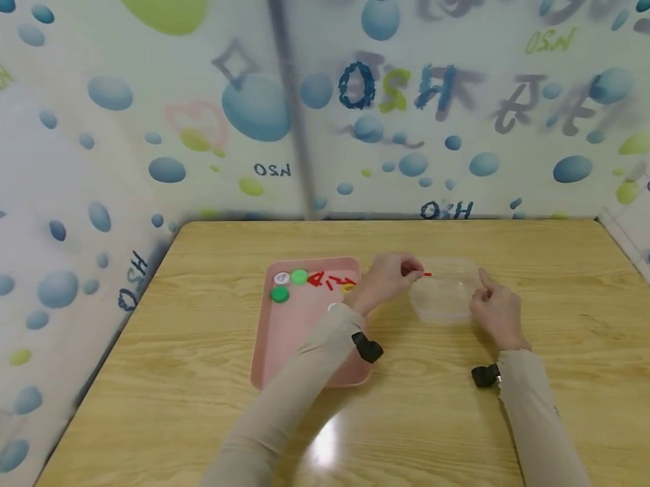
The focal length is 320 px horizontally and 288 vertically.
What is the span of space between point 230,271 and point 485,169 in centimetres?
58.6

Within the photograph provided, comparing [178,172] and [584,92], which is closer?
[584,92]

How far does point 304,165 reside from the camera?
0.671 meters

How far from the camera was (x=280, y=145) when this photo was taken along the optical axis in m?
0.632

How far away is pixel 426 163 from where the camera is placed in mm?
657

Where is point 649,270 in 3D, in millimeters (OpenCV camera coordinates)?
(626, 59, 564)

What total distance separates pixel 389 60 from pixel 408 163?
21.9cm

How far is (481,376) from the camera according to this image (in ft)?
1.543

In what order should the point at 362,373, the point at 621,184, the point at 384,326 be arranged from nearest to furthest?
the point at 362,373, the point at 384,326, the point at 621,184

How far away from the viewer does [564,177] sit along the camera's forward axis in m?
0.623

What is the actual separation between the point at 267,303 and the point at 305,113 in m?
0.392

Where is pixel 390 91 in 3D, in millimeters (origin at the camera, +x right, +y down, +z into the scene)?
(115, -296, 553)

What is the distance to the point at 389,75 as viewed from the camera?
0.534 meters

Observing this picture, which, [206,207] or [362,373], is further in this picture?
[206,207]

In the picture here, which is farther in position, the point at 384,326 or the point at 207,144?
the point at 207,144

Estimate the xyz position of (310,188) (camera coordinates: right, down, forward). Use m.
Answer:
(-0.031, -0.138, 0.732)

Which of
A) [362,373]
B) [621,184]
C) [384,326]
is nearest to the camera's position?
[362,373]

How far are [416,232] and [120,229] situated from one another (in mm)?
604

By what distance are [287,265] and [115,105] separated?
0.427m

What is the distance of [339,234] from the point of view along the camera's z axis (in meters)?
0.760

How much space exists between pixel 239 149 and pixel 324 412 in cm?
54.7

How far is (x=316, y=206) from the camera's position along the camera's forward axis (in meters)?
0.764

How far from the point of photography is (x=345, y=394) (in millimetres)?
497
